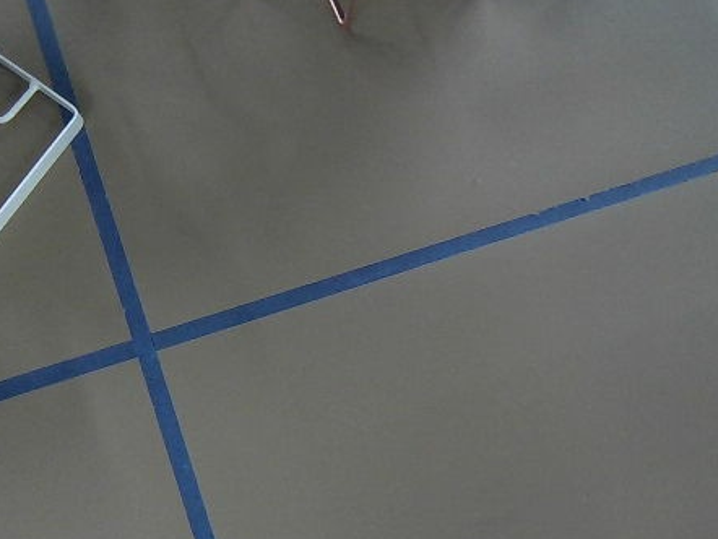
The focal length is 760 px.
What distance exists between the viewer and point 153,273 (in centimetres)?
41.7

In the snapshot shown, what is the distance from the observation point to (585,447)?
0.428m

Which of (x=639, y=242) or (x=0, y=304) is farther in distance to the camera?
(x=639, y=242)

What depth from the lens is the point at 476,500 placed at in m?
0.416

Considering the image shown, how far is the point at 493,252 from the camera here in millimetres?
441

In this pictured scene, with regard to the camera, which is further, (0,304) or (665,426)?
(665,426)

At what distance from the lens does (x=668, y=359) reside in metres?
0.442

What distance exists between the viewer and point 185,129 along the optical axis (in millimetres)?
431

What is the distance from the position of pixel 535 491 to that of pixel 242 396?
0.173 metres

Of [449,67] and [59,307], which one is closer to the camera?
[59,307]

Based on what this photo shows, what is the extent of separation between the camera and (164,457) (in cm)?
40.1

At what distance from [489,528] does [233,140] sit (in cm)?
26.2

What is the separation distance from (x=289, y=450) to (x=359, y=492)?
4.5 cm

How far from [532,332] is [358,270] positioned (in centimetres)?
10.7

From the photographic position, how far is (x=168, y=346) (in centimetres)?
41.1

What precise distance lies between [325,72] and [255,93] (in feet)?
0.140

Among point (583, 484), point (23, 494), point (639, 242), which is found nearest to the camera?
point (23, 494)

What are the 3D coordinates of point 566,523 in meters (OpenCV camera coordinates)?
(0.118, 0.144, 0.420)

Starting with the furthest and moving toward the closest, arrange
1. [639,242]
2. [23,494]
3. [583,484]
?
[639,242], [583,484], [23,494]

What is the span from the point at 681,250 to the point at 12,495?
15.78 inches

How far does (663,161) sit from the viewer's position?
1.516 feet

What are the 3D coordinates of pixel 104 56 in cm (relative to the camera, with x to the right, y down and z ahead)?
(-14.2, -11.9, 43.3)

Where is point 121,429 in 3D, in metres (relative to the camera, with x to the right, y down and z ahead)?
(-0.126, 0.085, 0.401)
